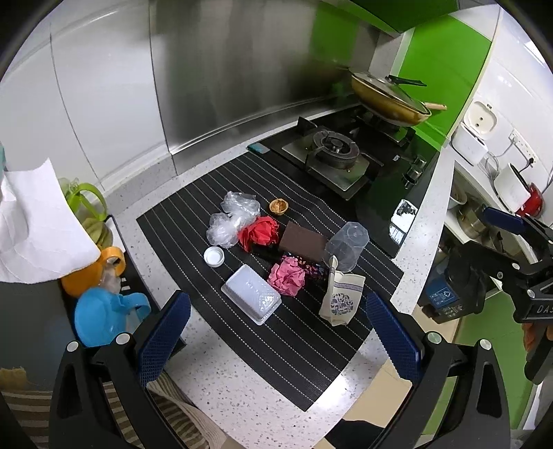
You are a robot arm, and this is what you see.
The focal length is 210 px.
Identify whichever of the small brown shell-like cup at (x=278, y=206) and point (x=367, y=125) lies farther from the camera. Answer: point (x=367, y=125)
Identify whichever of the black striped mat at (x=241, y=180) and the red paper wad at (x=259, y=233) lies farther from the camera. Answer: the black striped mat
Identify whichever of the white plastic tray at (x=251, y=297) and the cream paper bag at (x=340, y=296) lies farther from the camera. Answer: the cream paper bag
